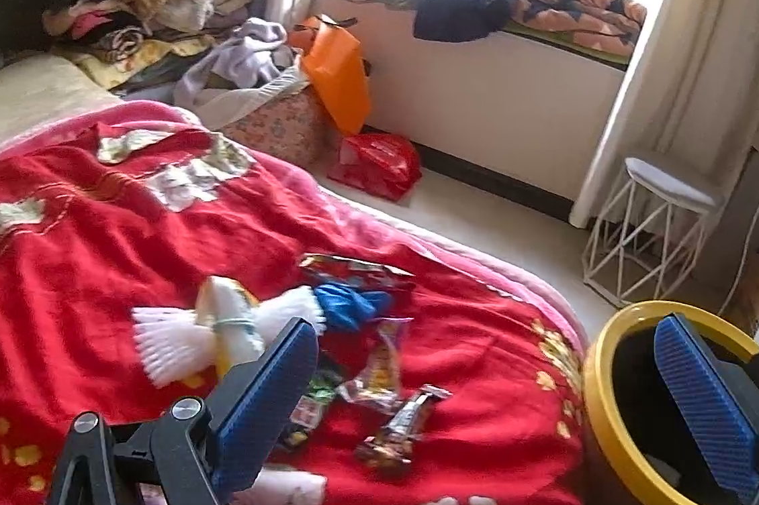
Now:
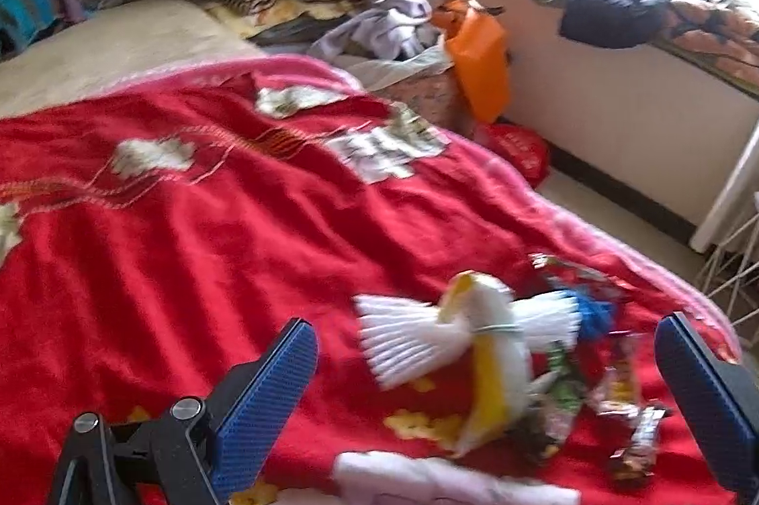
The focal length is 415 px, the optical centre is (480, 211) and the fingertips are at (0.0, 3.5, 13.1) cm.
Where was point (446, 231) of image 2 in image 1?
[231, 244]
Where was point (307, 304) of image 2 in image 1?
[110, 321]
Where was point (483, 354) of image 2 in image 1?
[218, 347]
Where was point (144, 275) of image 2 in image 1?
[1, 315]
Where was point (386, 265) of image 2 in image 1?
[175, 281]
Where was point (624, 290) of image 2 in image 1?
[402, 277]
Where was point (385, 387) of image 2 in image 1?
[158, 385]
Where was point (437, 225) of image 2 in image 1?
[224, 240]
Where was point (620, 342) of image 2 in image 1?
[377, 329]
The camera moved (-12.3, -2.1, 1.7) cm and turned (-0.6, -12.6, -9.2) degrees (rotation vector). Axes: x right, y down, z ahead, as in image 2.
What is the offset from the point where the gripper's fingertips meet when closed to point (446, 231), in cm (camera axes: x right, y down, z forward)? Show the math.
Same point in image 1: (231, 244)
Lens distortion: too large to triangulate
Estimated depth: about 35.2 cm
Right of the camera = (x - centre x) * depth / focal length = (446 - 480) * 35.2 / 415 = -2.9 cm
Down from the camera = (y - centre y) * depth / focal length = (231 - 211) * 35.2 / 415 = 1.7 cm
From the fingertips = (right, down, depth) - fingertips = (-2.9, 1.7, 35.2) - (0.0, 3.5, 13.1) = (-2.9, -1.8, 22.1) cm
Would the fingertips close on that exact spot? no
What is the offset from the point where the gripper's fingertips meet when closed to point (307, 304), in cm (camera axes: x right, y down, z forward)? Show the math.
Same point in image 1: (110, 321)
Lens distortion: too large to triangulate
Estimated depth: about 25.2 cm
Right of the camera: about -11.4 cm
Down from the camera: about 6.2 cm
From the fingertips = (right, down, depth) - fingertips = (-11.4, 6.2, 25.2) - (0.0, 3.5, 13.1) = (-11.4, 2.7, 12.1) cm
Would the fingertips close on that exact spot? no
